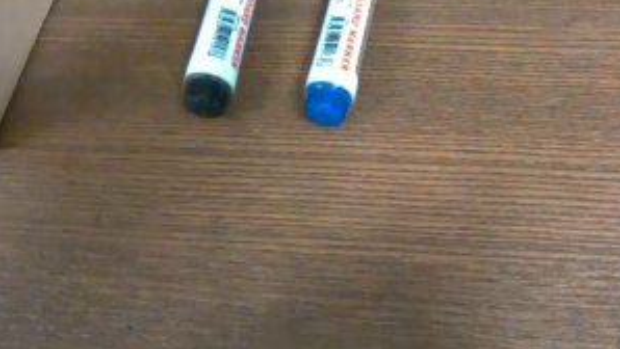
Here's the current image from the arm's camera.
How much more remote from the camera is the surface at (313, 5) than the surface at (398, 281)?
5.5 cm
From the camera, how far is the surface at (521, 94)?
21.1 cm
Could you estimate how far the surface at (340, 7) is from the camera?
22.2 cm
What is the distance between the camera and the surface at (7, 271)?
21.8 cm
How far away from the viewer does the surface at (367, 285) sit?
19.2 cm
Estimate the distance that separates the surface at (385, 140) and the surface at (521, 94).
4.7 cm
